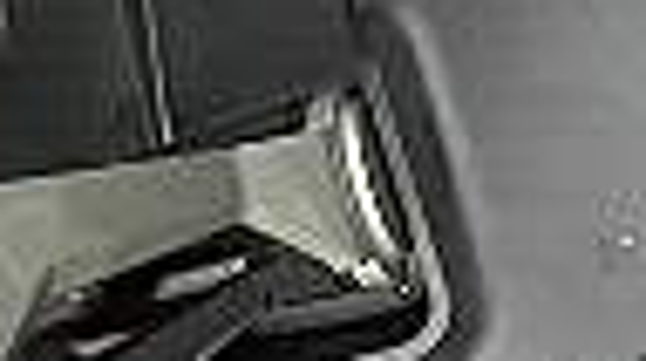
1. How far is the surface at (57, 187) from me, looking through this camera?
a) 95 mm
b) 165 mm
b
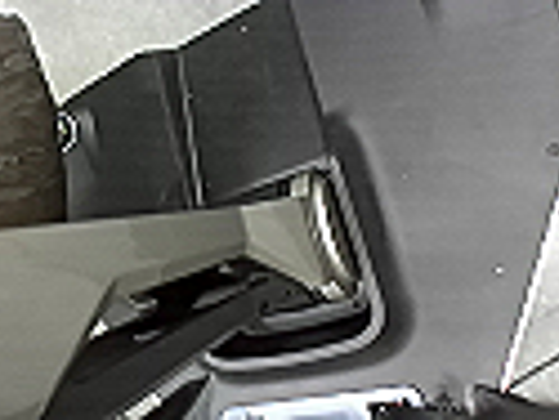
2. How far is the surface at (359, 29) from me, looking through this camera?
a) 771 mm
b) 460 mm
b
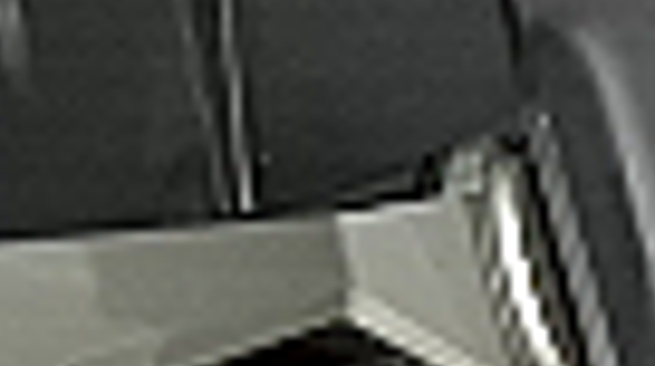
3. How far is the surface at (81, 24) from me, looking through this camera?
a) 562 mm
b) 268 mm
a
